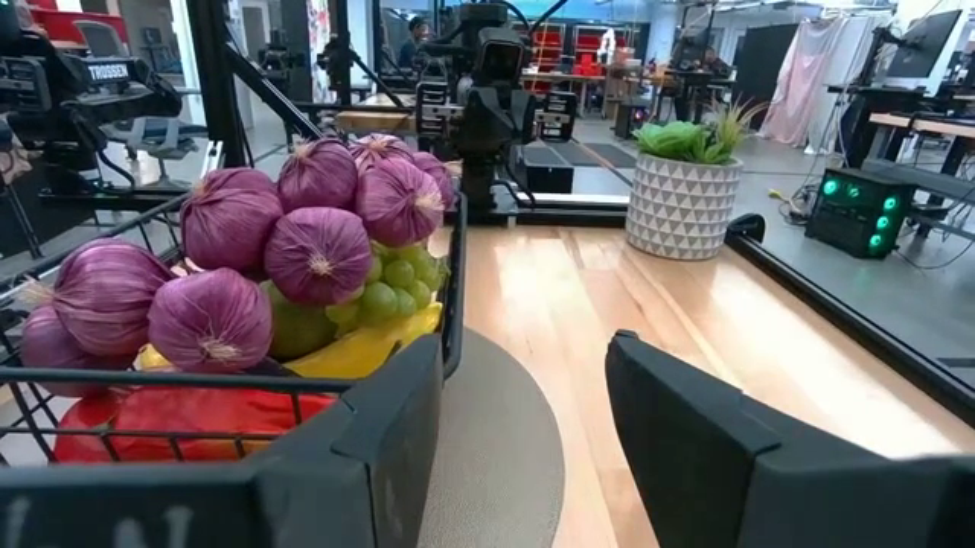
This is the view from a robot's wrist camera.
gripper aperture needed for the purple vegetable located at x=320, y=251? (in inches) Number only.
1.9

